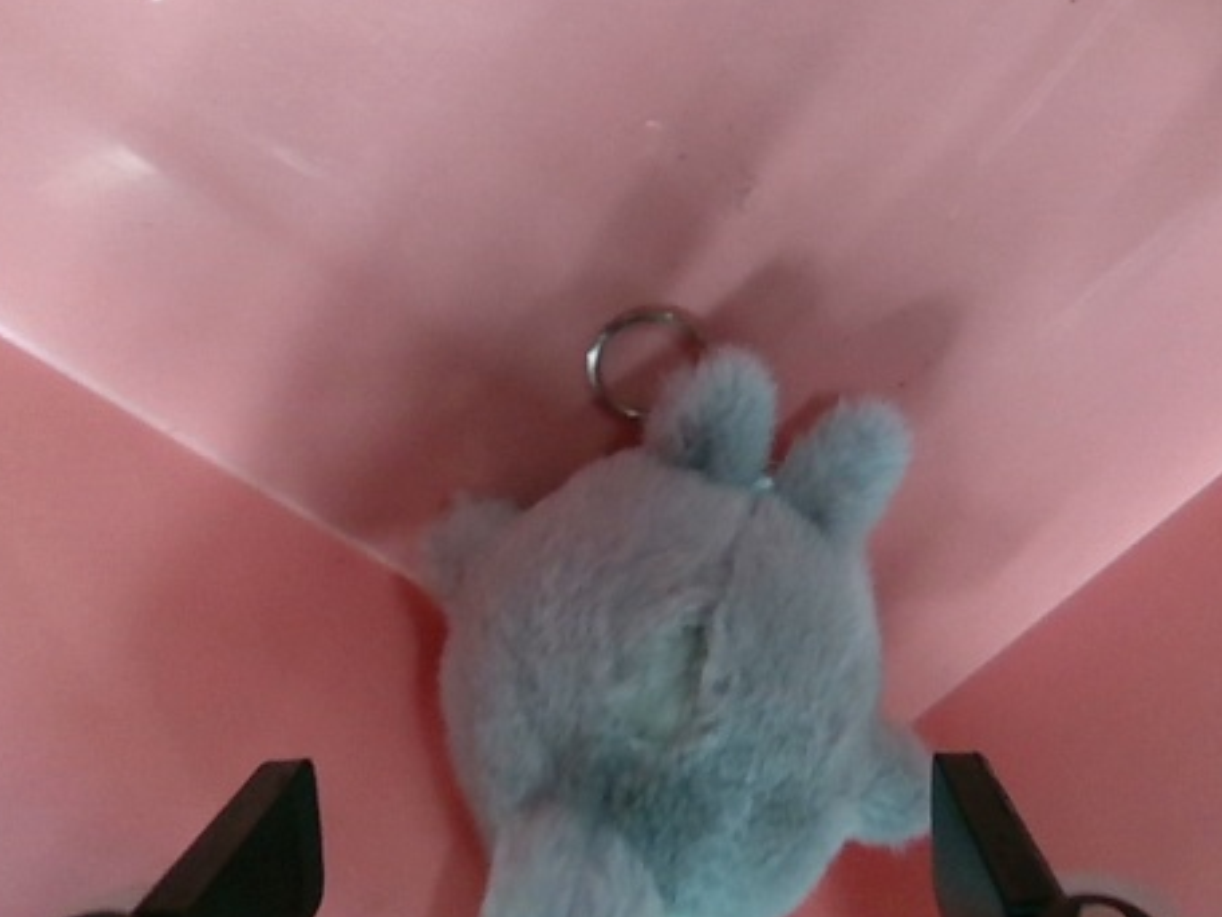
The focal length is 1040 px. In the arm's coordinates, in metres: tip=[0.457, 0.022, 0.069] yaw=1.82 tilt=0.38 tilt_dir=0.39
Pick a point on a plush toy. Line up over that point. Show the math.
Plush toy: at (673, 746)
Where the gripper would land: (626, 771)
Offset right in the image: about 0.008 m
Offset up in the image: about 0.002 m
Image right, in the arm's axes = (cos(yaw), sin(yaw)) = (cos(1.82), sin(1.82)) = (-0.247, 0.969)
Image up, in the arm's axes = (-sin(yaw), cos(yaw)) = (-0.969, -0.247)
Move = offset right * image right + offset up * image up = 0.008 * (-0.247, 0.969) + 0.002 * (-0.969, -0.247) = (-0.004, 0.007) m
Goal = tip + move = (0.457, 0.022) + (-0.004, 0.007) = (0.453, 0.029) m
Length of the move = sqrt((-0.004)^2 + 0.007^2) = 0.008 m
Already lined up (within 0.02 m)? 0.008 < 0.02, so yes
